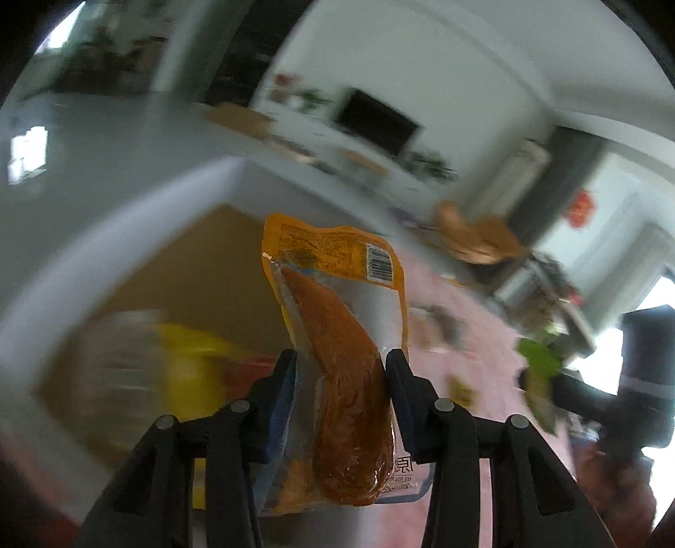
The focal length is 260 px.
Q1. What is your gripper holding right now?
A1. A sealed packet of brown food

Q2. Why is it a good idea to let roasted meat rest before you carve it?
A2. Resting helps the meat keep its juices, so less runs out when it is cut.

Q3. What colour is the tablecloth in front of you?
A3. Pink

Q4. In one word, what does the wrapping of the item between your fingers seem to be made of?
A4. Plastic

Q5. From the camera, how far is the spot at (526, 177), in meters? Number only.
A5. 2.40

